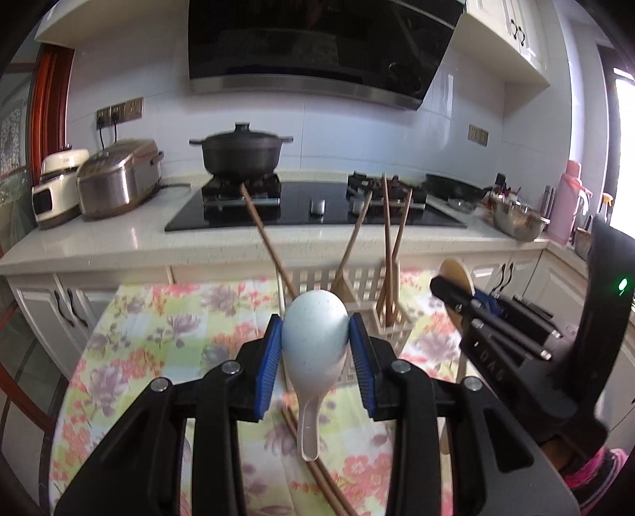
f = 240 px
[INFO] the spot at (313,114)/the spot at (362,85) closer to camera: The spot at (362,85)
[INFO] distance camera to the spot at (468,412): 50 mm
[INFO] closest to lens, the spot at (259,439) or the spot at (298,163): The spot at (259,439)
